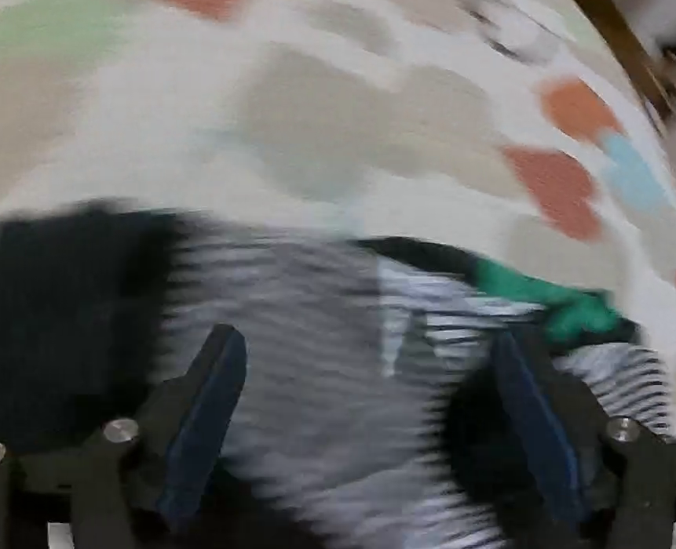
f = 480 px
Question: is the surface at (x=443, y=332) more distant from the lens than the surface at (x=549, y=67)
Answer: No.

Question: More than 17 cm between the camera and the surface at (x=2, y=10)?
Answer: Yes.

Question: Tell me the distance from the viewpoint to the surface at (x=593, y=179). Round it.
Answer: 35 cm.

